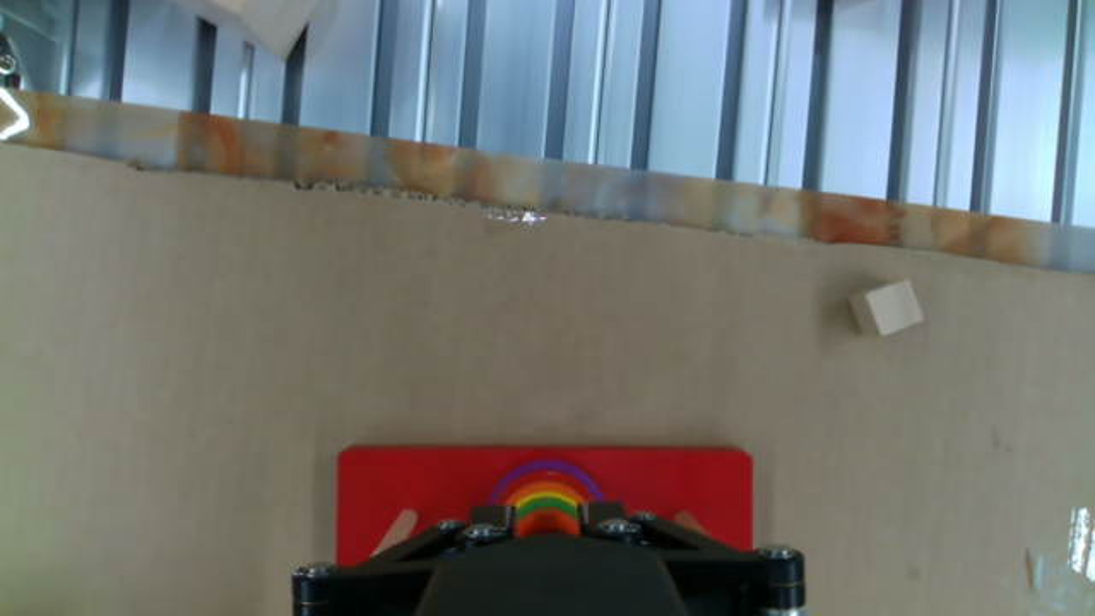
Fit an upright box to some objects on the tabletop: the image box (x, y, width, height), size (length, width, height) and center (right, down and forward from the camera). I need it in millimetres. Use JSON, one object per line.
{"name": "wooden block", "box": [849, 279, 73, 58], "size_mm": [23, 20, 22], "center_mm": [147, 0, 341]}

